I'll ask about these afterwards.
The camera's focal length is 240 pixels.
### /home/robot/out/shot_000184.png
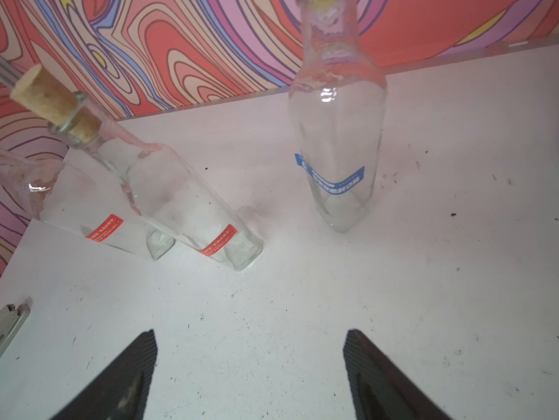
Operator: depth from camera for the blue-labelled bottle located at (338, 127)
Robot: Maybe 16.9 cm.
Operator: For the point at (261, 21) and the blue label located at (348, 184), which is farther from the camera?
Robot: The more distant is the point at (261, 21).
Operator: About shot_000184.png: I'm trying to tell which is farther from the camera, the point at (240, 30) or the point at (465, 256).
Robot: Probably the point at (240, 30).
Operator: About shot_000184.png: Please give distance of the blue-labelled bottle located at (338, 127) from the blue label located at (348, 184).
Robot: approx 6.3 cm
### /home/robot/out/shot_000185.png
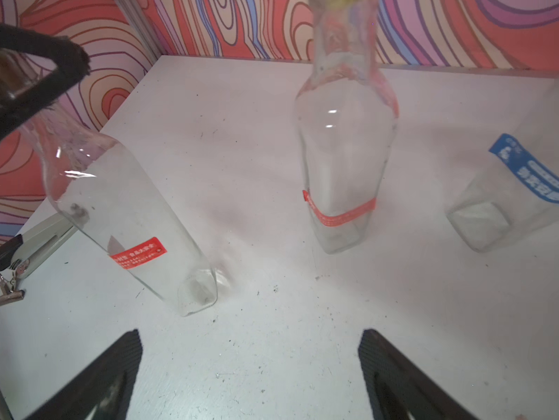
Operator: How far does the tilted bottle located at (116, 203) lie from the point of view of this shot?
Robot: Maybe 16.3 cm.
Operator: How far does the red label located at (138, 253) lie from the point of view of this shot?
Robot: I'd say 19.0 cm.
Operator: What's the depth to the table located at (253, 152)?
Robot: I'd say 41.1 cm.
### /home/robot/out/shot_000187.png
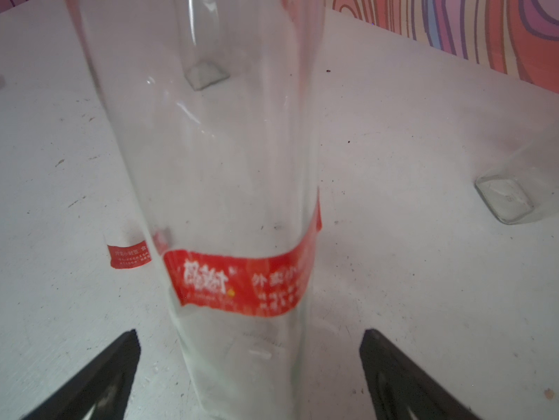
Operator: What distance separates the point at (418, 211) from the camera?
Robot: Somewhere near 26.2 cm.
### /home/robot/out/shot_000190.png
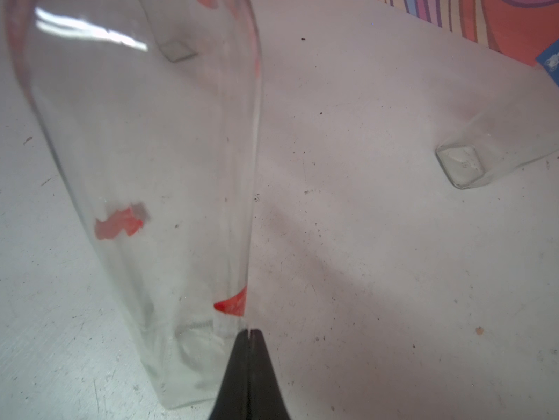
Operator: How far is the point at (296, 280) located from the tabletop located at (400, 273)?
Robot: They're about 10.1 cm apart.
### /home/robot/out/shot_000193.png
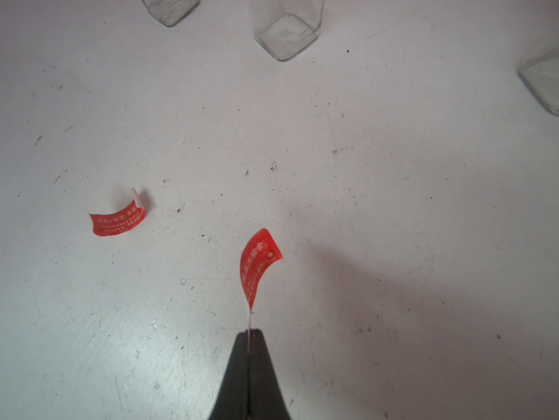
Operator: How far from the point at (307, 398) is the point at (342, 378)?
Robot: Just about 2.6 cm.
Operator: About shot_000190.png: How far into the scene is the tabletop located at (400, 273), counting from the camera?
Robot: Its depth is about 23.9 cm.
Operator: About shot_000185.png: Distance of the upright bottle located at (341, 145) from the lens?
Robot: Maybe 15.5 cm.
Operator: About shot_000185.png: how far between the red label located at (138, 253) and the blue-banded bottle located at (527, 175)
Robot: 30.1 cm or so.
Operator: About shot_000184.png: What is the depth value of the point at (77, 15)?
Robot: Maybe 40.5 cm.
